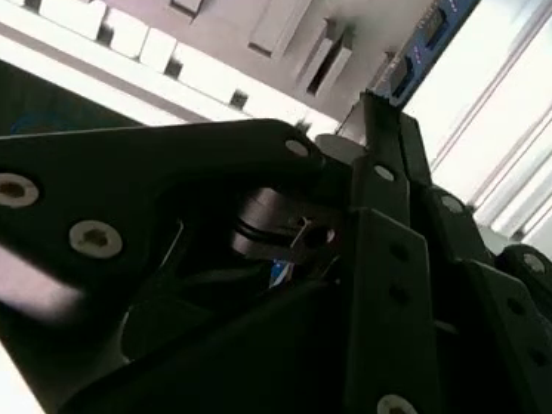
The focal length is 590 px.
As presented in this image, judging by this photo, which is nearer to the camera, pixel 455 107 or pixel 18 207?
pixel 18 207

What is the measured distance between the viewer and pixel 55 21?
325 mm

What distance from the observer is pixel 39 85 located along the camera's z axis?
4.191 ft

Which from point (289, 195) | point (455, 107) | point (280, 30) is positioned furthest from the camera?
point (455, 107)

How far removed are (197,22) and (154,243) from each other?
246mm

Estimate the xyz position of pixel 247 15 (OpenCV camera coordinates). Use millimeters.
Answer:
(-14, -98, 300)

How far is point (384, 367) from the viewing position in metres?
0.072

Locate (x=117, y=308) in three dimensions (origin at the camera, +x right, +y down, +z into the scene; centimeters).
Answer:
(-2.0, 1.3, 7.7)

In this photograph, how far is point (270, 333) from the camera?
79 mm

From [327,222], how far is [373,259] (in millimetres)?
26

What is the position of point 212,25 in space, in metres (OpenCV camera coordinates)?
(-0.033, -0.094, 0.306)

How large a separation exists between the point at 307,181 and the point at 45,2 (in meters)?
0.260

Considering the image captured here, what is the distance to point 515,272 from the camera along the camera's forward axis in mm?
118

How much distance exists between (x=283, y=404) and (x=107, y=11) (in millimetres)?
293

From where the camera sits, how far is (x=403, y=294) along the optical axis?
87 millimetres

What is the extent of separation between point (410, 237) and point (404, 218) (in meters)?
0.012

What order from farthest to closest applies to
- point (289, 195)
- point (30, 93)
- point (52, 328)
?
1. point (30, 93)
2. point (289, 195)
3. point (52, 328)

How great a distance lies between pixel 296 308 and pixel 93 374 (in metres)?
0.028

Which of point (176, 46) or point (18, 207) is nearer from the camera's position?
point (18, 207)

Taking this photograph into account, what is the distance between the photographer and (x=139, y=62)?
333 millimetres

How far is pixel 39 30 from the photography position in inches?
12.99

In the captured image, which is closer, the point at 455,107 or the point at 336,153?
the point at 336,153

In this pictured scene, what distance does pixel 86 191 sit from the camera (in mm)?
84
